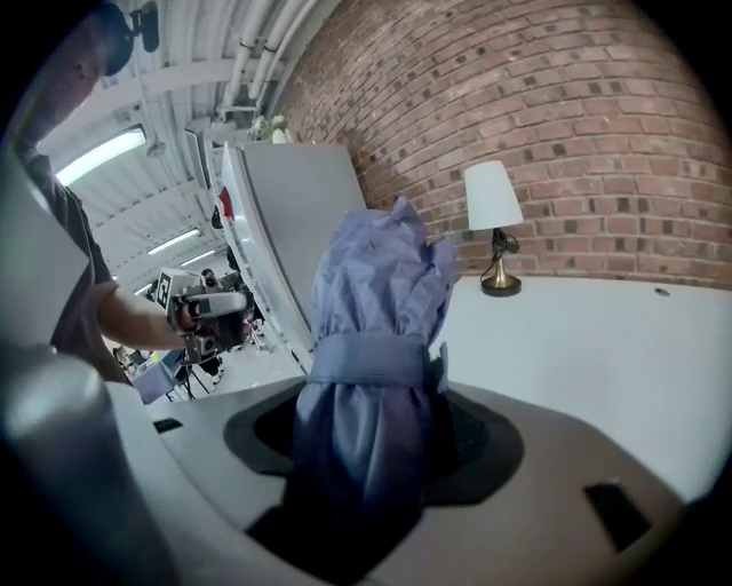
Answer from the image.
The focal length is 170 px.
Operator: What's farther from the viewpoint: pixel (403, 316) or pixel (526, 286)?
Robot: pixel (526, 286)
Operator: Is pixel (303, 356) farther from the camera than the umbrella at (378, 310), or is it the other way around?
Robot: pixel (303, 356)
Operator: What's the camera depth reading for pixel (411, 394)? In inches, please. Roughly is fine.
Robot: 3
